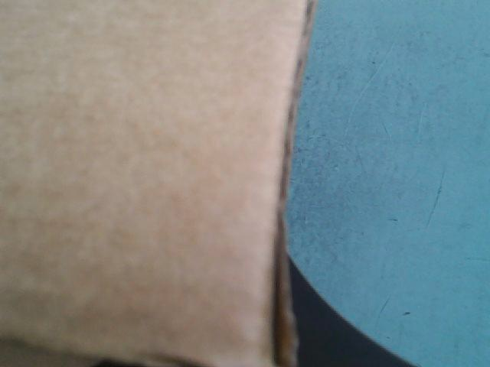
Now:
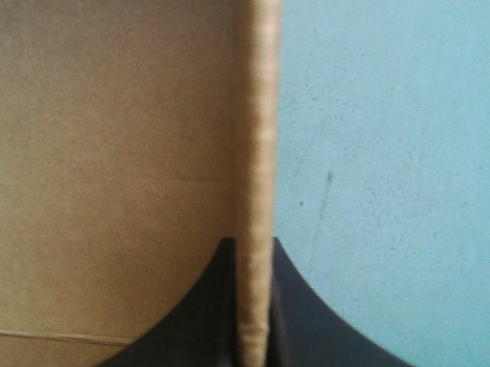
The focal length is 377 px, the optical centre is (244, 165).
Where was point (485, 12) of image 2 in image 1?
out of view
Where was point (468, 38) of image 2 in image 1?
out of view
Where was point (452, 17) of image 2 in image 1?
out of view
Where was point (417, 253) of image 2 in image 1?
out of view
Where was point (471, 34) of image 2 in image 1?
out of view
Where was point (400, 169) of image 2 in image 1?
out of view
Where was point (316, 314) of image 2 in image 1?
on the gripper
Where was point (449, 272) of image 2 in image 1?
out of view
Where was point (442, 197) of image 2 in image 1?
out of view
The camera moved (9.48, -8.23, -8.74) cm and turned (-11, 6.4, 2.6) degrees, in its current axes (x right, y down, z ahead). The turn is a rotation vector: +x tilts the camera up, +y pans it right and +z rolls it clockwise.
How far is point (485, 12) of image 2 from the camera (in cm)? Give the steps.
In image 1: out of view, so can't triangulate
Estimated depth ≈ 38.8 cm
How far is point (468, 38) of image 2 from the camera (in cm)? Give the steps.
In image 1: out of view, so can't triangulate
Estimated depth ≈ 38.4 cm
